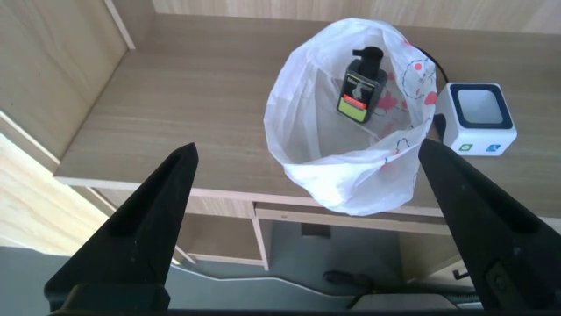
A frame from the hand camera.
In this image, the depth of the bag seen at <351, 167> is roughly 371 mm.
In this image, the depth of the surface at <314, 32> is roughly 652 mm.
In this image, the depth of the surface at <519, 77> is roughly 584 mm.
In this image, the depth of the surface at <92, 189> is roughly 531 mm.
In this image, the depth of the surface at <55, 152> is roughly 462 mm.
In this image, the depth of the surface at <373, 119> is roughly 512 mm.
